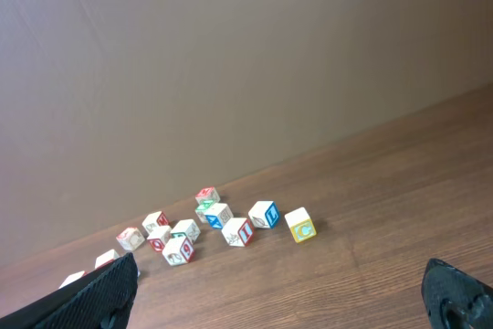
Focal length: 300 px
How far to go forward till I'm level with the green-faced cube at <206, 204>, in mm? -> 374 mm
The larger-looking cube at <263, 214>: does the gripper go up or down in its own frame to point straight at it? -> Down
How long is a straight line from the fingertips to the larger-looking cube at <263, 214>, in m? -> 0.342 m
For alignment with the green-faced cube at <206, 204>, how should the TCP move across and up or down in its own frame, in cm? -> 13.2 cm left, then 21.1 cm down
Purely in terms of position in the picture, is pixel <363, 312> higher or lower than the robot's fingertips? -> Lower
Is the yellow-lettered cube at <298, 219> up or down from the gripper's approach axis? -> Down
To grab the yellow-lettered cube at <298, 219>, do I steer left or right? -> Right
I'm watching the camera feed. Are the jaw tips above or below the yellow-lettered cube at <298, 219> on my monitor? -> Below
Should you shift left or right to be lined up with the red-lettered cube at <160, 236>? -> Left
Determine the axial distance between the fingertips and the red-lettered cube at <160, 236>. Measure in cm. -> 32.0 cm
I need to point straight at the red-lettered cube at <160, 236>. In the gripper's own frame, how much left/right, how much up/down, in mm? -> 200 mm left, then 239 mm down
